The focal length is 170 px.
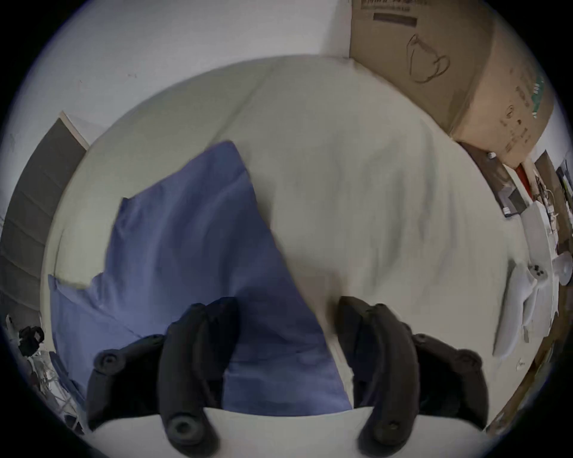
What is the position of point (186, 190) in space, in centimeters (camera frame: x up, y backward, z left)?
(3.8, -14.6, 9.9)

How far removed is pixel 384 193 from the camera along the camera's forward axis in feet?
0.43

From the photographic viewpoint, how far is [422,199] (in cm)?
12.7

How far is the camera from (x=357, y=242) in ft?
0.38

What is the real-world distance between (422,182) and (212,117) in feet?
0.96

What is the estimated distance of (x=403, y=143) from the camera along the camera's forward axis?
16.1 centimetres

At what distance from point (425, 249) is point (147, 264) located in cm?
24.3

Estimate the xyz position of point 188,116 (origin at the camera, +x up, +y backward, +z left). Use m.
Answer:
(0.202, -0.227, 0.176)

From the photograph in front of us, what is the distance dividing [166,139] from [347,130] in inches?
10.57

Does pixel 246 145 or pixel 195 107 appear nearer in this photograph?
pixel 246 145

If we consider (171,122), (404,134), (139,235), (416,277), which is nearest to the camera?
(416,277)

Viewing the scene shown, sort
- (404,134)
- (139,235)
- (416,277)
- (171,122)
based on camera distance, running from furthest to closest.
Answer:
(171,122) > (404,134) > (139,235) > (416,277)

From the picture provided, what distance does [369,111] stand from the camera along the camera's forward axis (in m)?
0.19

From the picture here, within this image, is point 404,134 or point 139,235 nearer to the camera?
point 139,235

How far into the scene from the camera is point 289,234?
0.12 m

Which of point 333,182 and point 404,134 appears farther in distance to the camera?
point 404,134

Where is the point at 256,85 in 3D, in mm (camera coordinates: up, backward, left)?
(287, -256, 60)

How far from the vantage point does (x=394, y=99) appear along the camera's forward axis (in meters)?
0.22

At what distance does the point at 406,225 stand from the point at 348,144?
10.2 cm

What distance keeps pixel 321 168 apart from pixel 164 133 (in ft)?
0.92

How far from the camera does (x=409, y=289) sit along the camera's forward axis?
9.7 centimetres

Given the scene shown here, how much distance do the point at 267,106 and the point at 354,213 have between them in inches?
8.00

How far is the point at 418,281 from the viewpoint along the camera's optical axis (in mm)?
99
